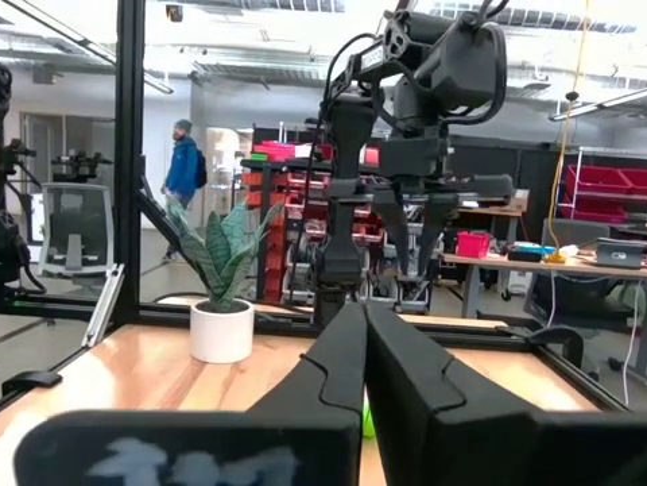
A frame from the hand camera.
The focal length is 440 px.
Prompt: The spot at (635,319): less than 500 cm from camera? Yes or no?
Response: yes

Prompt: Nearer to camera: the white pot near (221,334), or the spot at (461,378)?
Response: the spot at (461,378)

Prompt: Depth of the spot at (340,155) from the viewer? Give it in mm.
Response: 705 mm

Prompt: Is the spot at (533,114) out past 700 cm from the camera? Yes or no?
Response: no

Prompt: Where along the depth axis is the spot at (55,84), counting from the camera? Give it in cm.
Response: 462 cm

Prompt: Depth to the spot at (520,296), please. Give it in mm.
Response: 3655 mm

